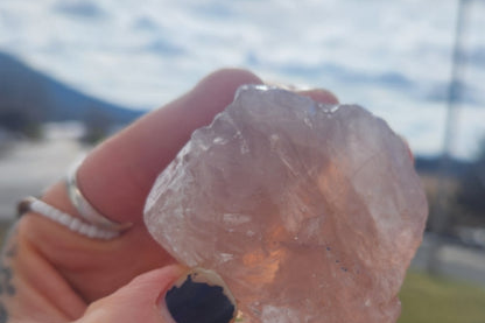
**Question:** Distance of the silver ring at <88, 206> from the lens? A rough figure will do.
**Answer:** 18 centimeters or so.

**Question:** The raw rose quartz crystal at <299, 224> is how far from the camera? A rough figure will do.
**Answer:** 16 centimeters or so.

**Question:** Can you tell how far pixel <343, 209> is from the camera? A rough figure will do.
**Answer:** The depth is 16 centimeters.

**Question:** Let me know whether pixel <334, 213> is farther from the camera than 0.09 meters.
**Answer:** yep

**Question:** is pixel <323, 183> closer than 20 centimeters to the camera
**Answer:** yep

